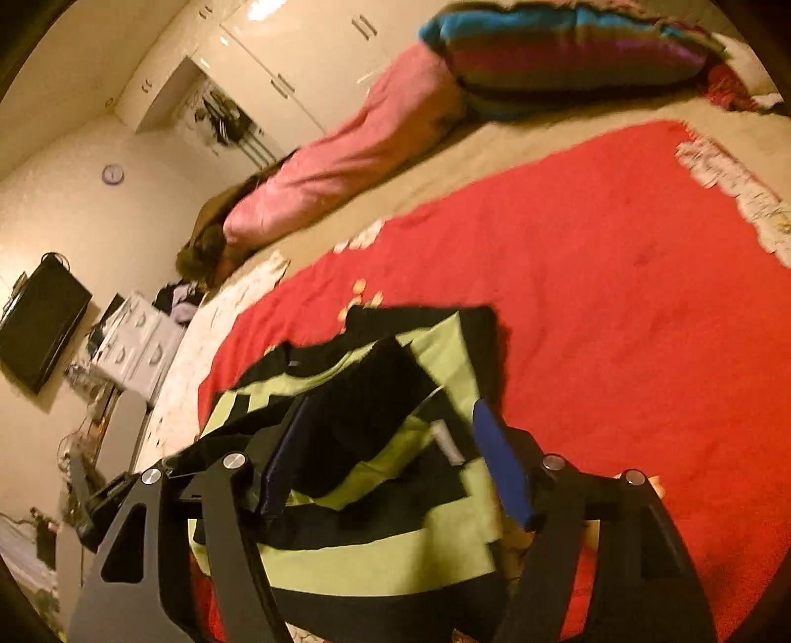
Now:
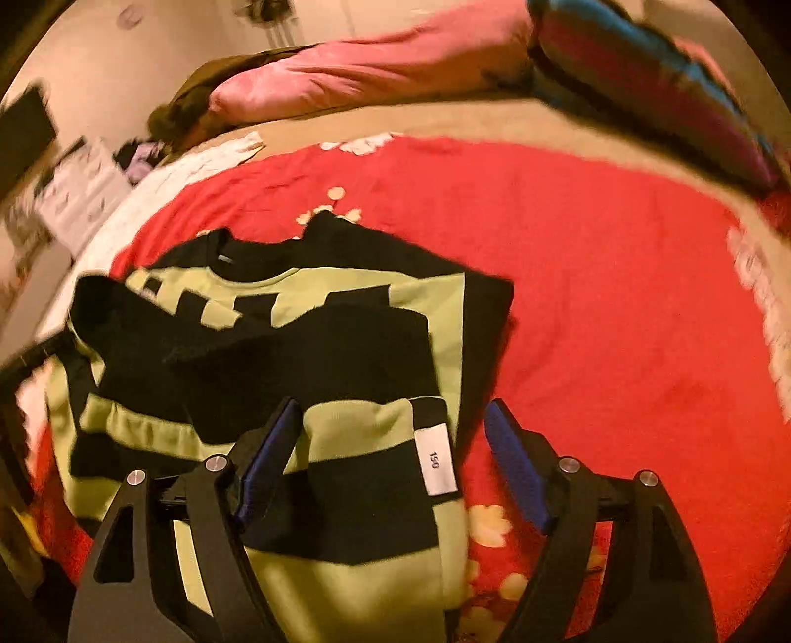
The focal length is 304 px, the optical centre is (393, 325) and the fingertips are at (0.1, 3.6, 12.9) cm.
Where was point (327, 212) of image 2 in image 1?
[357, 305]
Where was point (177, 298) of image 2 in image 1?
[266, 402]
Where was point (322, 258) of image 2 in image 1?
[364, 339]
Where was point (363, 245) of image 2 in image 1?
[390, 319]
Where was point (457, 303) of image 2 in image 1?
[458, 335]
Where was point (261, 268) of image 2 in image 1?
[323, 361]
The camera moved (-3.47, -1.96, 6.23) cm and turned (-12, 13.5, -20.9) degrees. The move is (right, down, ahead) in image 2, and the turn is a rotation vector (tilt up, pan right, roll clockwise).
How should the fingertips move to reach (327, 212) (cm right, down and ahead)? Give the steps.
Match in image 1: (357, 305)
Lens distortion: too large to triangulate
Depth ≈ 23.0 cm
Right of the camera ≈ -5.3 cm
Down from the camera ≈ -9.1 cm
Offset = (right, down, depth) − fingertips = (-5.3, -9.1, 23.0) − (0.1, 3.6, 12.9) = (-5.4, -12.7, 10.1) cm
Between the fingers? no
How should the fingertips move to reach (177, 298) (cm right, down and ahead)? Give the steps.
Match in image 1: (266, 402)
Lens distortion: too large to triangulate
Depth ≈ 22.0 cm
Right of the camera ≈ -19.2 cm
Down from the camera ≈ -2.4 cm
Offset = (right, down, depth) − fingertips = (-19.2, -2.4, 22.0) − (0.1, 3.6, 12.9) = (-19.3, -6.0, 9.1) cm
Between the fingers? no
